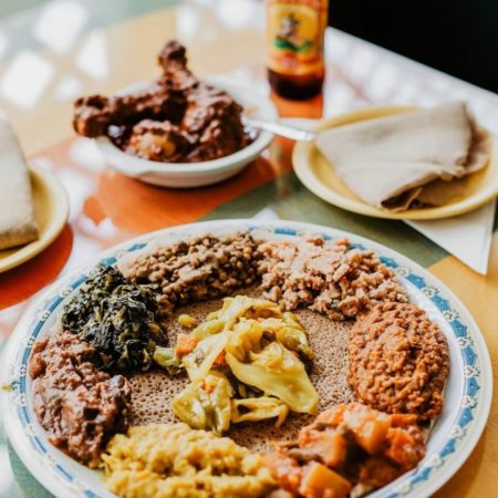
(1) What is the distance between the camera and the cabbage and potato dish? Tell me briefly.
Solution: About 73 centimetres from the camera.
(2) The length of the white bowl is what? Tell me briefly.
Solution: 14 centimetres or so.
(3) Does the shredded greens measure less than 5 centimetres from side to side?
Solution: no
